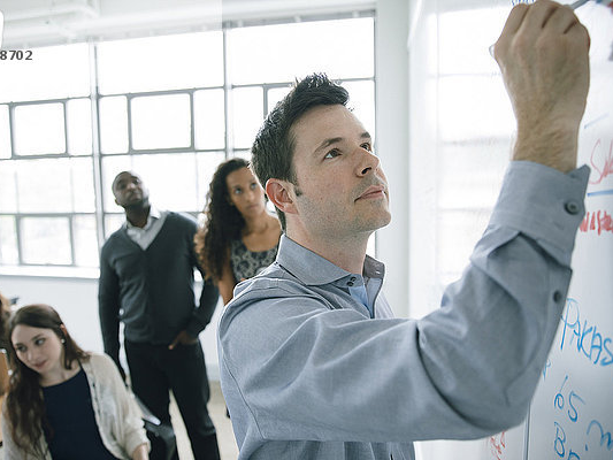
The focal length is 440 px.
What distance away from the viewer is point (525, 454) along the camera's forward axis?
0.75m

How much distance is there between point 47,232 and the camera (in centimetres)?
495

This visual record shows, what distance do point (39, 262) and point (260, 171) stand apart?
5.07 meters

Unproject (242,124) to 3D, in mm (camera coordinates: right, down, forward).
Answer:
(-638, -1040, 4286)

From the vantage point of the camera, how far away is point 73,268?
4840mm

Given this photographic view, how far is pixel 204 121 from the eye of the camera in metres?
4.35

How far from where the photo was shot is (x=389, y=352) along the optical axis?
47 cm

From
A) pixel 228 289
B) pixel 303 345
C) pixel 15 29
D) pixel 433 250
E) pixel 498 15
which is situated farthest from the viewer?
pixel 15 29

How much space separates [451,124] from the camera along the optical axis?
141 cm

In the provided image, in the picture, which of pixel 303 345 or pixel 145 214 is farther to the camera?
pixel 145 214

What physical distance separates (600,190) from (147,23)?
464 centimetres

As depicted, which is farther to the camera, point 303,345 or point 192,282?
point 192,282

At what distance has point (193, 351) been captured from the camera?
2.45 m

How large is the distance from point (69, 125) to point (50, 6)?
1.20 meters

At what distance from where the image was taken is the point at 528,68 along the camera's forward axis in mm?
451

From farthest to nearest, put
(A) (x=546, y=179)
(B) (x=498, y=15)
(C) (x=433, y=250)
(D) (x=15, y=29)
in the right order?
(D) (x=15, y=29)
(C) (x=433, y=250)
(B) (x=498, y=15)
(A) (x=546, y=179)

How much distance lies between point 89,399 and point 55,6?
3726 mm

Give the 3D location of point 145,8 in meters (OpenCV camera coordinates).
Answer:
(-1.51, -2.07, 4.02)

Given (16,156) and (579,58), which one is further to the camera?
(16,156)

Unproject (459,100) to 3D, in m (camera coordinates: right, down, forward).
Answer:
(0.44, -0.37, 1.26)

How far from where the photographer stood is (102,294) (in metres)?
2.49

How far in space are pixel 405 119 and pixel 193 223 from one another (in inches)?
84.3

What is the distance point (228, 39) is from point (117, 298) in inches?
109
